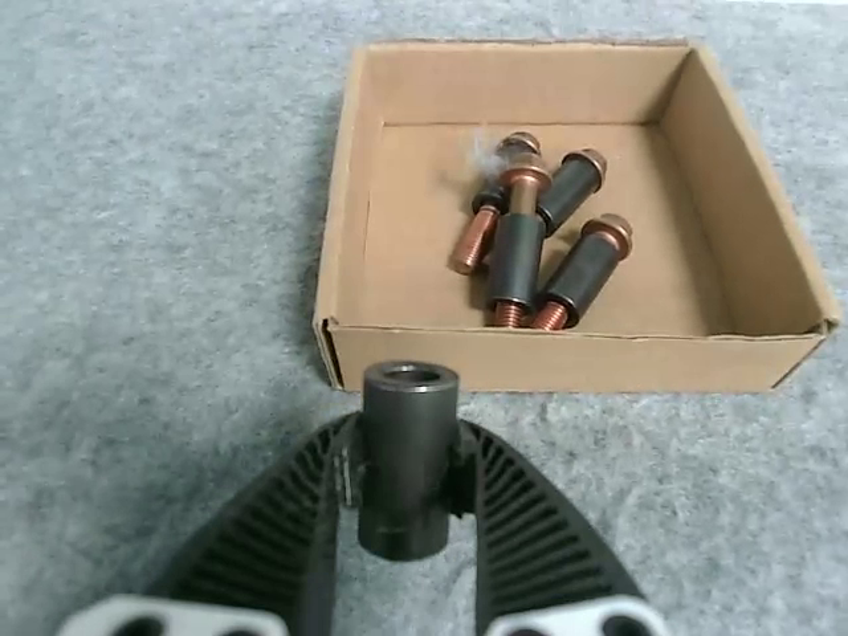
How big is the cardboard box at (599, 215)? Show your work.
Real size ≈ 16.0 cm
Opposite edges: (328, 214), (793, 217)
Apparent size = √((793 - 328)² + (217 - 214)²) = 465 px
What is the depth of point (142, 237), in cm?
25.0
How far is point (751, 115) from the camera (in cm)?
30.8
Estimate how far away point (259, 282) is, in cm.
23.5
